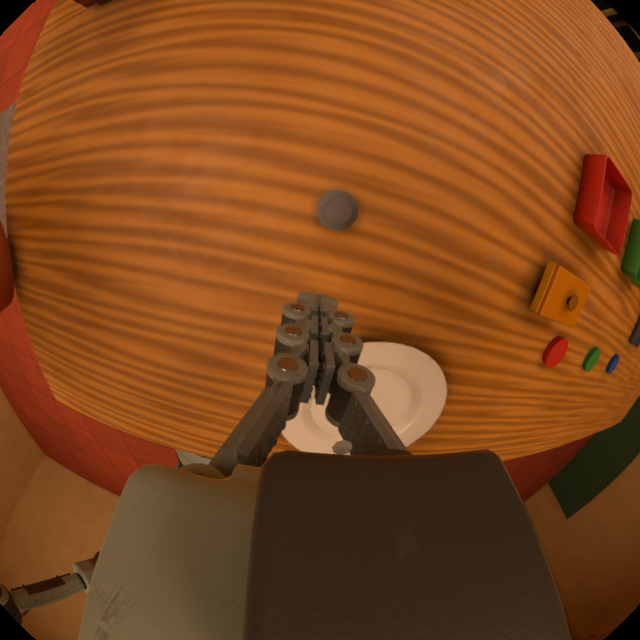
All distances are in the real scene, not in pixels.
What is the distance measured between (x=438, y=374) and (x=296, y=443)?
0.207 metres

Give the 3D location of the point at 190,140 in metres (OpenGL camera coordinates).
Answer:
(-0.117, 0.162, -0.172)

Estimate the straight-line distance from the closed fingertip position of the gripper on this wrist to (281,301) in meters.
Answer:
0.107

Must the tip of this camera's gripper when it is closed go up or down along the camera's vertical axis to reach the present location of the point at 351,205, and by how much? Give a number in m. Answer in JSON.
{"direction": "up", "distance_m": 0.099}

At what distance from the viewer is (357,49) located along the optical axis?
0.136 metres

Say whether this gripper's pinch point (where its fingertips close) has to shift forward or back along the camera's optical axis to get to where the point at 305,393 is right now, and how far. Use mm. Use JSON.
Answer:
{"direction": "back", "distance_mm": 47}

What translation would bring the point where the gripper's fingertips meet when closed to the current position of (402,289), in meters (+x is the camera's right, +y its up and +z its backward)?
(0.085, 0.032, -0.097)

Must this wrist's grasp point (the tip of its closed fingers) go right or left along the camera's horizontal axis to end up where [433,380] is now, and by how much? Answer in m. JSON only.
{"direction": "right", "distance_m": 0.138}

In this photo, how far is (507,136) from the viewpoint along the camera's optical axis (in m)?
0.168

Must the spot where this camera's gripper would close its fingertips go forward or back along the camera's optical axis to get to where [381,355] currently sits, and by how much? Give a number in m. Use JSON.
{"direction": "forward", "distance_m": 0.111}

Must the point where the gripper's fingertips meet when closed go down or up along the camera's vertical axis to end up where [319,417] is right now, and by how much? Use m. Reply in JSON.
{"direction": "down", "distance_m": 0.126}

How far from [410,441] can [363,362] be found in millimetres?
175

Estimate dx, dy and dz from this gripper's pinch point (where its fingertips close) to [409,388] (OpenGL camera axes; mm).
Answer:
(115, -85, -152)

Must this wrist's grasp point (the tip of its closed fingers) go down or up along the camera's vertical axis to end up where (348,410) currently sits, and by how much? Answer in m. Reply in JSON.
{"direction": "down", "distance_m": 0.031}

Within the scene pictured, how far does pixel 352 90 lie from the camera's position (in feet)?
0.520

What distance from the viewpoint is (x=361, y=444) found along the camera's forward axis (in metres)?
0.080

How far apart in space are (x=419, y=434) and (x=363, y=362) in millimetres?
168

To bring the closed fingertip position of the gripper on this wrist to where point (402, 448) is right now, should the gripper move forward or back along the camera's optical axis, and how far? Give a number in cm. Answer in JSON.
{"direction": "back", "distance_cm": 8.3}

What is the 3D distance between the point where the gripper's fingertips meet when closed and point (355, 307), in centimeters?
11.3

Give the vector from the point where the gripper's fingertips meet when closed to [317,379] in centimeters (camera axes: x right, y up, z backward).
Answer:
(0.2, -2.4, 4.2)
